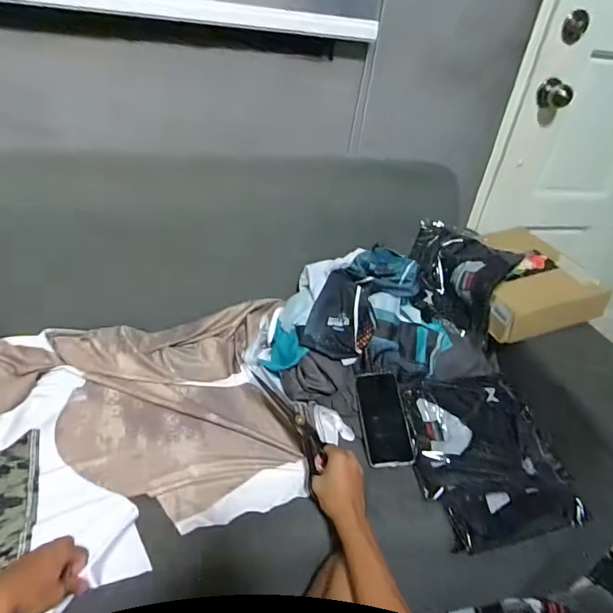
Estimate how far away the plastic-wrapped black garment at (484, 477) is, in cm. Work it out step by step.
Endpoints: (432, 379), (521, 542)
Physical size: about 31.4 cm
Size in the image = sqrt((521 - 432)^2 + (542 - 379)^2) = 186 px
Focal length: about 430 px
Depth = focal length * physical size / size in the image = 430 * 31.4 / 186 = 72.6 cm
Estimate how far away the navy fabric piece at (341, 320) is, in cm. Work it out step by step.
Endpoints: (369, 280), (331, 359)
Physical size: about 16.8 cm
Size in the image = sqrt((369 - 331)^2 + (359 - 280)^2) = 88 px
Depth = focal length * physical size / size in the image = 430 * 16.8 / 88 = 82.1 cm
